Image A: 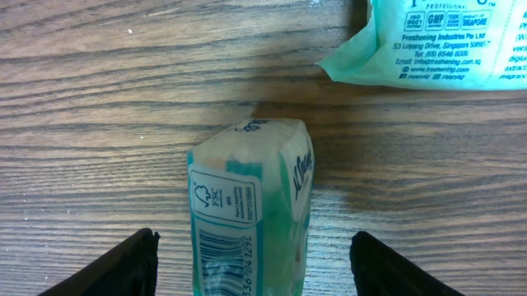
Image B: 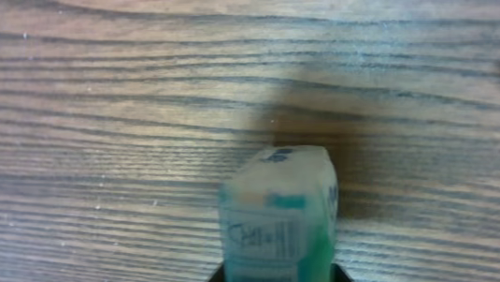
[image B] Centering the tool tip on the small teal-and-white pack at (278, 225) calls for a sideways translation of 0.002 m left.
